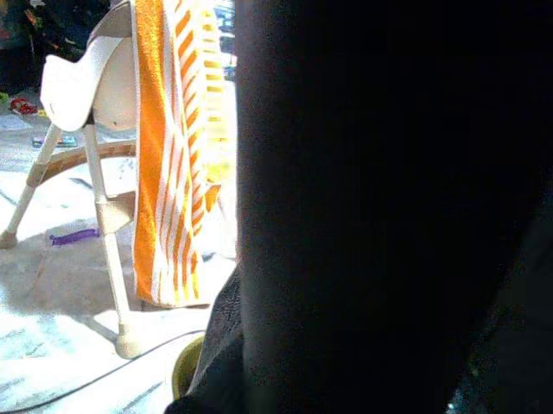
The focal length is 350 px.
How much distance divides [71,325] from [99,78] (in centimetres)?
64.1

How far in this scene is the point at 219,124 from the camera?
98.3cm

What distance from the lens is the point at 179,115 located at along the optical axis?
82.8 centimetres

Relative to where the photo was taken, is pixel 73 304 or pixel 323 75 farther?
pixel 73 304

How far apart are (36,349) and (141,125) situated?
0.606 metres

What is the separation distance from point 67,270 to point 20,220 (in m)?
0.211

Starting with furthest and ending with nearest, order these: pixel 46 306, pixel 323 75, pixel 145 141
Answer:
pixel 46 306
pixel 145 141
pixel 323 75

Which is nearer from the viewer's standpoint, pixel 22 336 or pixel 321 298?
pixel 321 298

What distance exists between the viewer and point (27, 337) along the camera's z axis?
2.901 ft

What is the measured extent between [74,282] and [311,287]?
3.972 feet

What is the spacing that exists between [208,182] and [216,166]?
55mm

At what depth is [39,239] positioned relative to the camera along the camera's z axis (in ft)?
3.954

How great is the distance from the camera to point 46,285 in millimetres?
1036

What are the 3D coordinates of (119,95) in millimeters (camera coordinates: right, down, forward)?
(-363, -241, 810)

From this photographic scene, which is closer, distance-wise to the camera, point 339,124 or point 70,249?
point 339,124

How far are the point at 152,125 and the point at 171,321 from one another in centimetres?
55.0

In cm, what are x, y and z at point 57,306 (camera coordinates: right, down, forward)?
(-61.3, 29.7, 97.9)

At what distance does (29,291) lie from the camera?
3.307 feet

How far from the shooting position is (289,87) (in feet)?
0.149

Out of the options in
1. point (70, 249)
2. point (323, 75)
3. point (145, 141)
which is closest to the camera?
point (323, 75)

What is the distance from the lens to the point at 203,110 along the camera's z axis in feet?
2.926

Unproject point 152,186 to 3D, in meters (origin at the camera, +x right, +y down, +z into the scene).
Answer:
(-0.310, -0.034, 0.872)

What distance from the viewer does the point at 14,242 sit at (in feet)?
3.769
